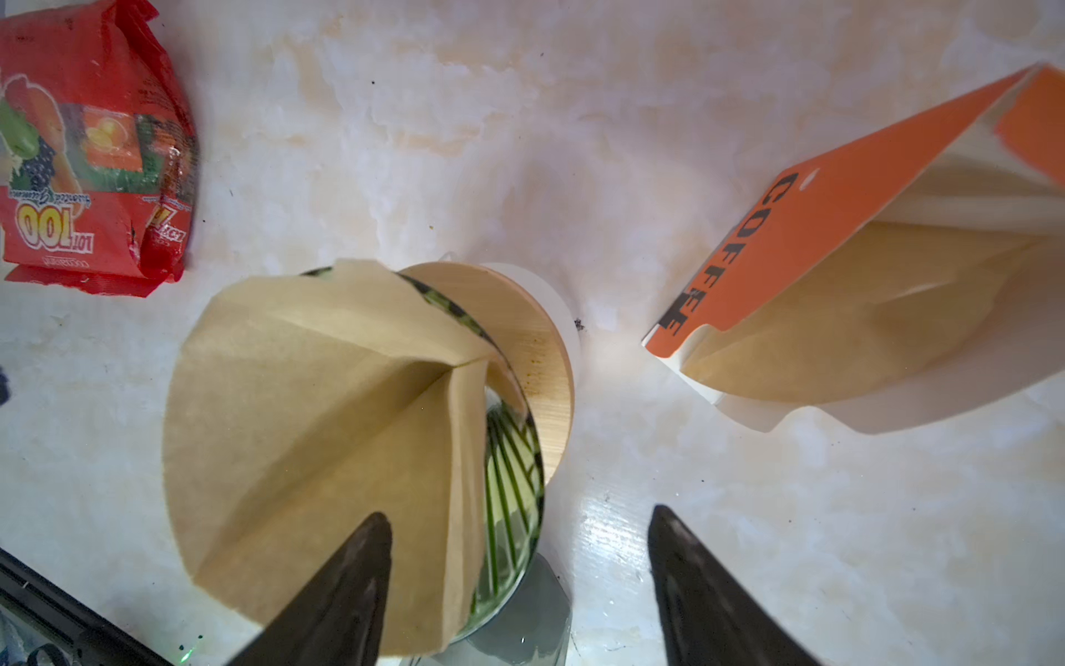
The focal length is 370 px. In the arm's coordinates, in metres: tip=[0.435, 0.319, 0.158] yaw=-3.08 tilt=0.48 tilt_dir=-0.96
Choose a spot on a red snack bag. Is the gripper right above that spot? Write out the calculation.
Red snack bag: at (86, 161)
Spot straight below the gripper: (512, 529)
Error right in the image ≈ -0.317 m
Error up in the image ≈ 0.136 m
Image right, in the arm's axes = (cos(yaw), sin(yaw)) = (cos(-3.08), sin(-3.08)) = (-0.998, -0.062)
Image up, in the arm's axes = (-sin(yaw), cos(yaw)) = (0.062, -0.998)
Move = error right * image right + error up * image up = -0.317 * (-0.998, -0.062) + 0.136 * (0.062, -0.998) = (0.325, -0.116) m
New position = tip + move = (0.435, 0.319) + (0.325, -0.116) = (0.760, 0.203) m
Distance to move = sqrt(0.325^2 + (-0.116)^2) = 0.345 m
Lined up (within 0.02 m)? 0.345 >= 0.02, so no
